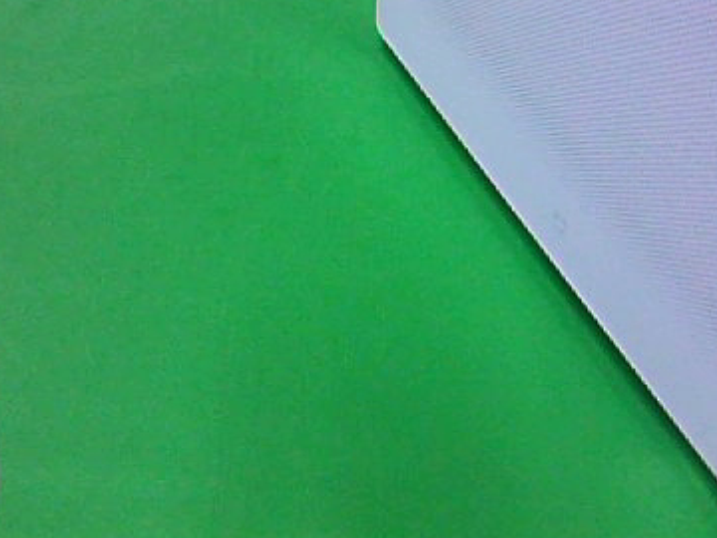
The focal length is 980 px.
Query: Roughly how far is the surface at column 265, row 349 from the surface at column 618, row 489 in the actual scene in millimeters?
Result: 146
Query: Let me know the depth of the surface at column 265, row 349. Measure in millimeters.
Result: 410
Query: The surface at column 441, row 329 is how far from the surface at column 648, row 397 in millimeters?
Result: 86
